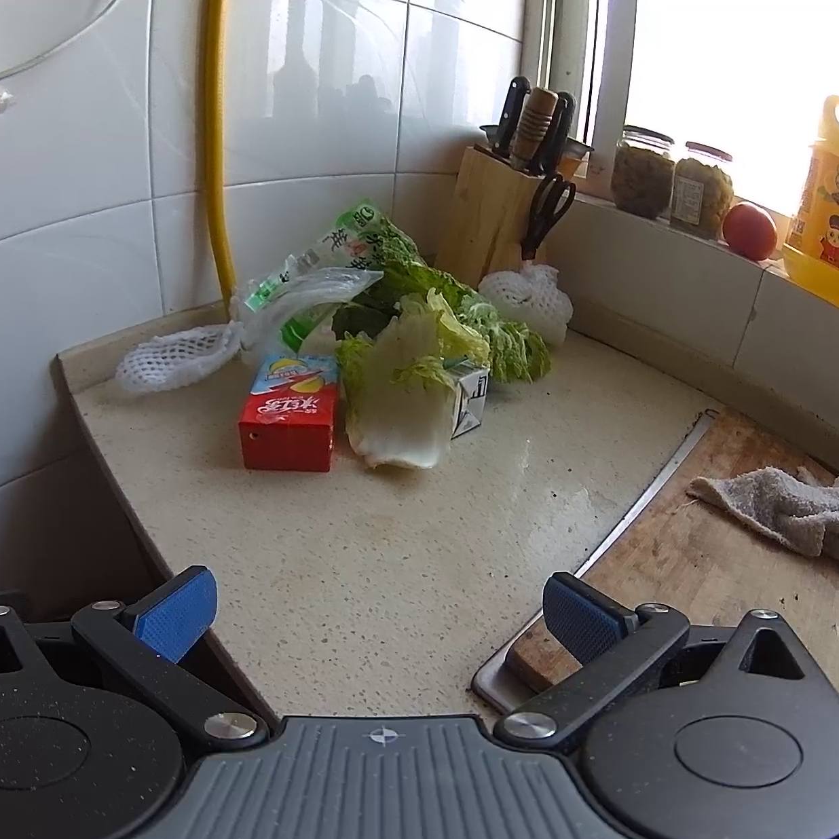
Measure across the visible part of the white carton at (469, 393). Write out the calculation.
Physical size: about 5.5 cm
Opposite edges: (468, 361), (472, 429)
Size in the image = sqrt((472 - 468)^2 + (429 - 361)^2) = 68 px
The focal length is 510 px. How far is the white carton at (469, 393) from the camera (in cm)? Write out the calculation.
Distance = focal length * physical size / size in the image = 510 * 5.5 / 68 = 41.2 cm
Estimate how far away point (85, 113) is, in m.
0.309
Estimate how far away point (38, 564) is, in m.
0.480
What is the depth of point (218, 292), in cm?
50.3
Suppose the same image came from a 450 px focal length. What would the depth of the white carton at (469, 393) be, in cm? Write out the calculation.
Distance = focal length * physical size / size in the image = 450 * 5.5 / 68 = 36.4 cm
